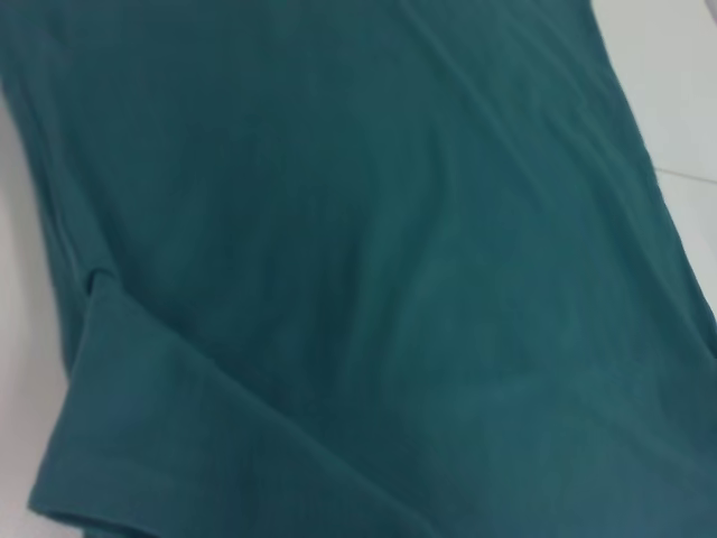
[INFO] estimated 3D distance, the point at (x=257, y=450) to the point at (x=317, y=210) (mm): 133
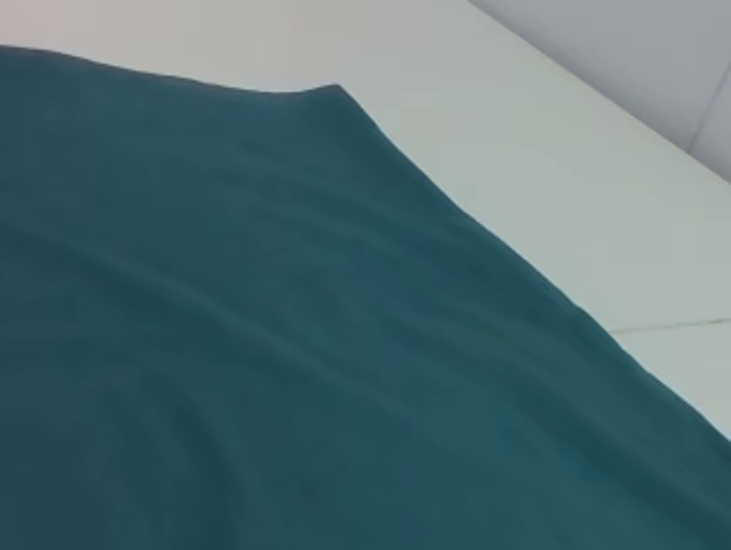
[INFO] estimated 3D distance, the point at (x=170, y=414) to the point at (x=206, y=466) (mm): 28
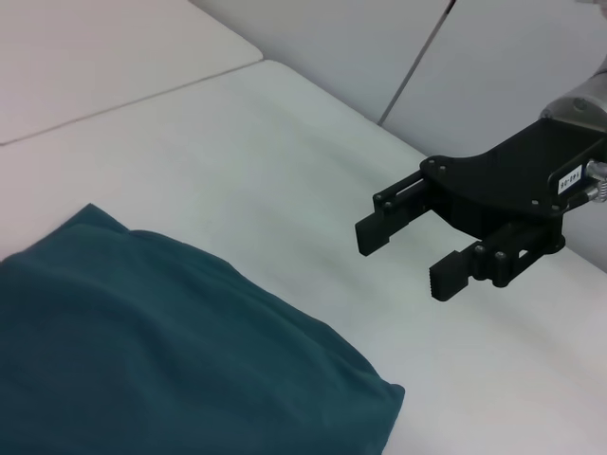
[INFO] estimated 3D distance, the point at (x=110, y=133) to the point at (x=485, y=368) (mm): 370
